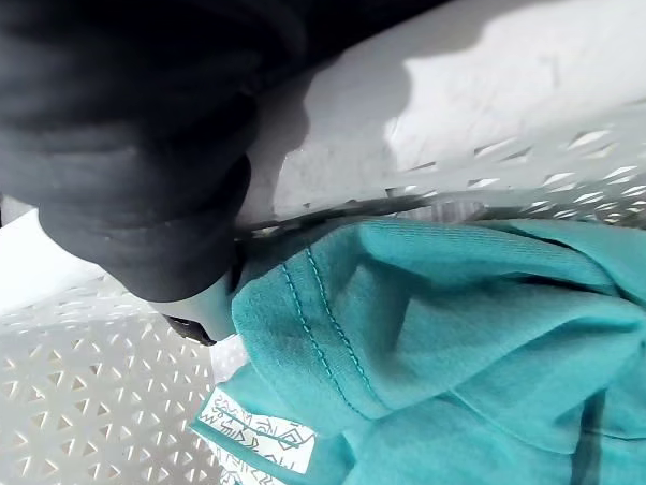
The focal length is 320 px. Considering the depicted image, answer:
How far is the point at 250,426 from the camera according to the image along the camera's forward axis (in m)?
0.142

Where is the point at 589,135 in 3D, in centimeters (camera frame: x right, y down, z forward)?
(5.2, -2.1, 6.4)

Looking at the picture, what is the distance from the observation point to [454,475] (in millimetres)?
101

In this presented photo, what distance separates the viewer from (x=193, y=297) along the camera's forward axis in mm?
73

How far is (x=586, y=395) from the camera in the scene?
0.095 metres

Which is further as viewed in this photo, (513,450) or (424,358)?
(513,450)

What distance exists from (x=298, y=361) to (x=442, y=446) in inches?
2.44

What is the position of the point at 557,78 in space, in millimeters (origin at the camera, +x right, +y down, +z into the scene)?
(37, -26, 52)

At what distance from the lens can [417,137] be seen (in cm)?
6.2

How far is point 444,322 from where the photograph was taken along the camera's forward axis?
0.261ft

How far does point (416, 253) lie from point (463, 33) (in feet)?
0.153

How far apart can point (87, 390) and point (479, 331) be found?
0.195 meters

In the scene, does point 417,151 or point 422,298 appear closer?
point 417,151

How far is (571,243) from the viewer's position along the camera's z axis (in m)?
0.088

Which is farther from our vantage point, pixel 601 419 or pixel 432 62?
pixel 601 419

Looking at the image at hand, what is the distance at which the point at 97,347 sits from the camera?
7.11 inches
